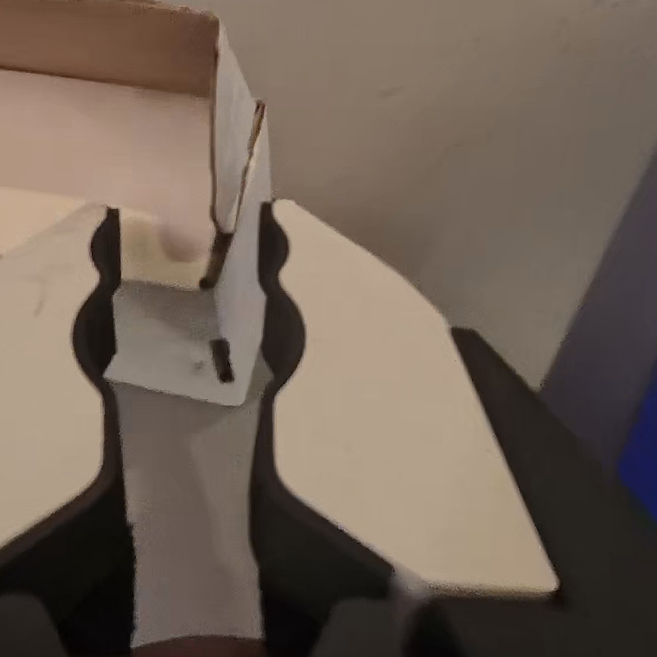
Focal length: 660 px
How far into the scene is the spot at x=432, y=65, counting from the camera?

The depth is 29.1 cm.

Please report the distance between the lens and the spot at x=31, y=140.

The depth is 14.1 cm.

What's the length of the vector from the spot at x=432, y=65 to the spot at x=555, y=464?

I get 24.7 cm.

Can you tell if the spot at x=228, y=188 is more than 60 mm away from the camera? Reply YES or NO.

YES.

